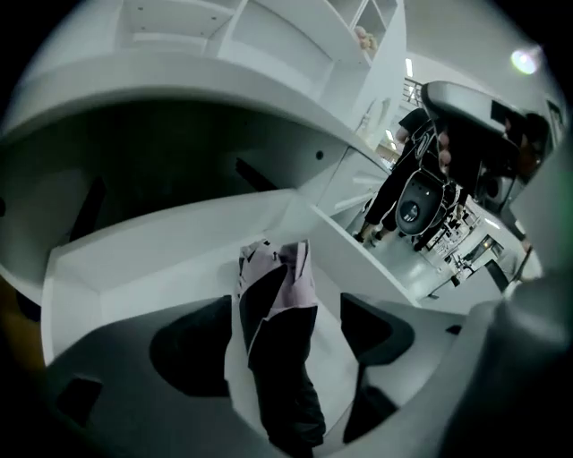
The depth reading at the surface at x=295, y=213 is 23.7 cm.
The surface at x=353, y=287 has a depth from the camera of 19.0 cm.
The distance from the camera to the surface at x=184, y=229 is 13.0 cm.
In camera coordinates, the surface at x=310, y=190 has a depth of 23.3 cm.
